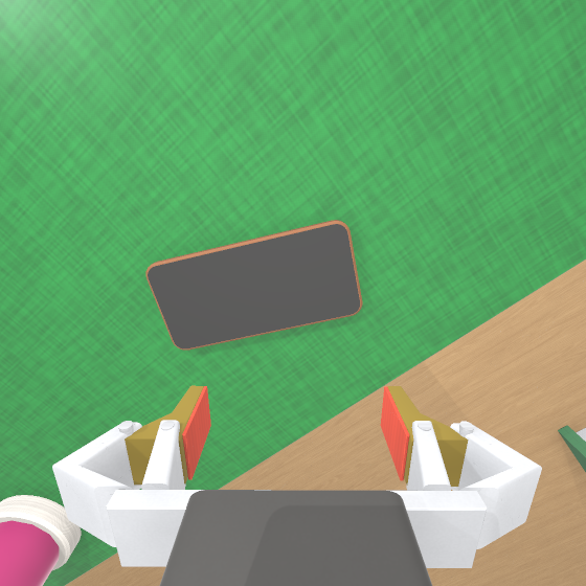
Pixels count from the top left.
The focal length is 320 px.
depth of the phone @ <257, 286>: 0.235 metres
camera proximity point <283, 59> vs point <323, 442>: point <283, 59>
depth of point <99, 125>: 0.208 metres
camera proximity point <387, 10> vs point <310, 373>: point <387, 10>
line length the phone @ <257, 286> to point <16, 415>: 0.256 metres
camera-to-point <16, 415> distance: 0.288 metres
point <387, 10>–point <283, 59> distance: 0.065 metres
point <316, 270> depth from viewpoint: 0.231 metres
